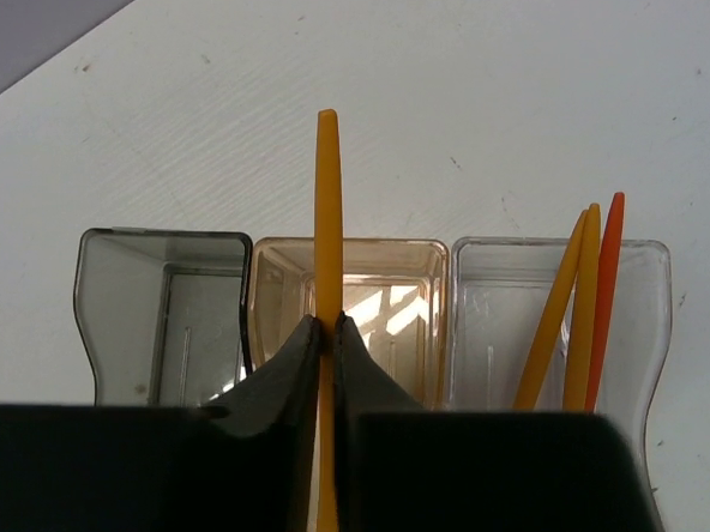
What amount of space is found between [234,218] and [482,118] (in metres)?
0.150

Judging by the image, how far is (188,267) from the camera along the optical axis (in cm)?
26.7

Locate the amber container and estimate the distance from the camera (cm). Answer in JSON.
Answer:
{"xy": [385, 282], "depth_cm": 25.2}

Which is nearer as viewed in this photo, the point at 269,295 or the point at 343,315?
the point at 343,315

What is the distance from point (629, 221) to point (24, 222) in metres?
0.350

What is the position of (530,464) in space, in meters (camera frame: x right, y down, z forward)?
(0.012, 0.013, 0.031)

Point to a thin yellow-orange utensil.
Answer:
(326, 198)

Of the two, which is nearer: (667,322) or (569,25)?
(667,322)

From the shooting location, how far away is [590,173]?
0.249m

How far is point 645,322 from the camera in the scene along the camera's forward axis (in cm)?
23.2

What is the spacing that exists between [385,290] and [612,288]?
0.109 m

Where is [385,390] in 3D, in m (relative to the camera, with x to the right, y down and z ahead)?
(0.006, 0.024, 0.088)

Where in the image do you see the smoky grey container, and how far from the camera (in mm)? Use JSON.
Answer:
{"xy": [157, 307], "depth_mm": 265}

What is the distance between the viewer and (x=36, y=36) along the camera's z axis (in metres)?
0.295

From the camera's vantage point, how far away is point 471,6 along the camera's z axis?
274 mm

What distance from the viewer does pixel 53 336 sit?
0.272m

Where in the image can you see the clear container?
(493,307)

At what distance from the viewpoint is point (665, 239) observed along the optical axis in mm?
239

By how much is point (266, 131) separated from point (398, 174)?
8.2 cm

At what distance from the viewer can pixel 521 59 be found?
0.265 meters

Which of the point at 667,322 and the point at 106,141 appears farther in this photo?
the point at 106,141
